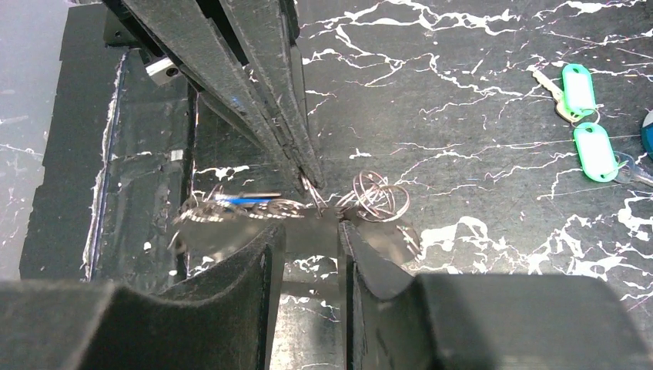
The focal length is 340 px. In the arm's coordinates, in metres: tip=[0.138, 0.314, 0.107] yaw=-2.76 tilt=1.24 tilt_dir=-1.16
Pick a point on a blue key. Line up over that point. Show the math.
Blue key: at (232, 200)
Going straight down, the gripper lands at: (323, 260)
Gap right in the image: about -0.068 m
Gap up in the image: about 0.046 m
Image right, in the arm's axes = (cos(yaw), sin(yaw)) = (cos(-2.76), sin(-2.76)) = (-0.928, -0.372)
Image up, in the arm's axes = (-sin(yaw), cos(yaw)) = (0.372, -0.928)
Move = gap right * image right + gap up * image up = -0.068 * (-0.928, -0.372) + 0.046 * (0.372, -0.928) = (0.080, -0.017) m
Target = tip + move = (0.138, 0.314) + (0.080, -0.017) = (0.218, 0.297) m
Distance to move = sqrt(0.080^2 + (-0.017)^2) = 0.082 m
Lined up already (within 0.02 m)? 0.082 >= 0.02, so no
